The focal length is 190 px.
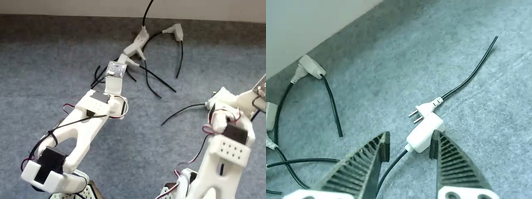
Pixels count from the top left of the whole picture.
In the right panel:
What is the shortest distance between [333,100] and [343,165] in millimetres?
234

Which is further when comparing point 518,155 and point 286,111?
point 286,111

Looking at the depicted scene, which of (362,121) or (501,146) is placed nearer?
(501,146)

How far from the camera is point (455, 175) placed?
8.6 cm

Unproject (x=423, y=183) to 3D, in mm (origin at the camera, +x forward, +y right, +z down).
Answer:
(225, 23, 100)

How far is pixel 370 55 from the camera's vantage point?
1.132ft

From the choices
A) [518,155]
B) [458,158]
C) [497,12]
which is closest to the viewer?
[458,158]

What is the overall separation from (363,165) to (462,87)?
8.25 inches

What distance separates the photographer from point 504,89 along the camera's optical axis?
249mm

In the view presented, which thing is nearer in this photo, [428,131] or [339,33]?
[428,131]

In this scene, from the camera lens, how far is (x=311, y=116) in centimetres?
31.6

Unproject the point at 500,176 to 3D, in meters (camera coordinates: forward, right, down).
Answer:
(0.207, 0.106, 0.084)

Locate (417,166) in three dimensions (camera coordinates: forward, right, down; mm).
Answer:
(235, 16, 83)

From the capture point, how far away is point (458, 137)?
0.238 metres

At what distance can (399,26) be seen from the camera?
1.181ft

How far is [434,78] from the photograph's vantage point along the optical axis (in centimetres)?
28.5

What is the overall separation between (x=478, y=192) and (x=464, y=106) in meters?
0.187

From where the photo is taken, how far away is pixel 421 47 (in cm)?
32.0

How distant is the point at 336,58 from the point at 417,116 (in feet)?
0.688

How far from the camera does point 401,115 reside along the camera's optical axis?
0.892 ft

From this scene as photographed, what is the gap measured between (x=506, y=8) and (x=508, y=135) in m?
0.217

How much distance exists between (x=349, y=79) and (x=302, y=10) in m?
0.154

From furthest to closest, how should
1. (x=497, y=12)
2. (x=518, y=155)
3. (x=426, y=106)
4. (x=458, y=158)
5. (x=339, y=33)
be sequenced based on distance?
1. (x=339, y=33)
2. (x=497, y=12)
3. (x=426, y=106)
4. (x=518, y=155)
5. (x=458, y=158)
